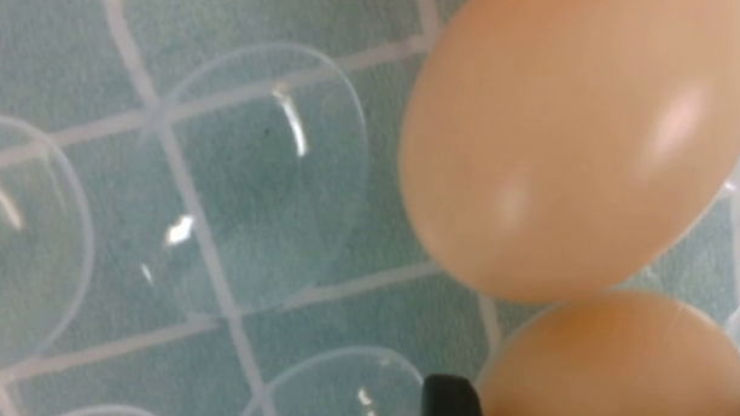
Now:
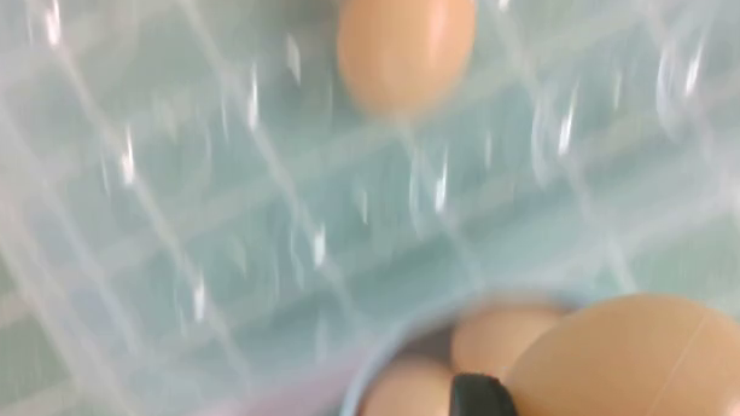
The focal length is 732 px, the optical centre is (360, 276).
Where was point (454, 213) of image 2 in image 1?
out of view
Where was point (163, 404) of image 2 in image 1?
out of view
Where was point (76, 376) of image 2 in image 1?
out of view
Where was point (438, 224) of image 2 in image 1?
out of view
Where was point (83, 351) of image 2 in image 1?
out of view
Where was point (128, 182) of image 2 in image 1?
out of view
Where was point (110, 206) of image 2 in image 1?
out of view
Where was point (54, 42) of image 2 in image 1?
out of view
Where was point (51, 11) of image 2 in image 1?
out of view
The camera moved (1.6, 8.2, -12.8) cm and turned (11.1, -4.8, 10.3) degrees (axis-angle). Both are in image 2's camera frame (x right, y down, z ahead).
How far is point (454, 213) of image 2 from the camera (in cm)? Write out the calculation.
Match in image 1: out of view, so can't triangulate
Depth ≈ 27.0 cm
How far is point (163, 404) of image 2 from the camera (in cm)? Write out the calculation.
Match in image 1: out of view, so can't triangulate
Depth ≈ 28.4 cm
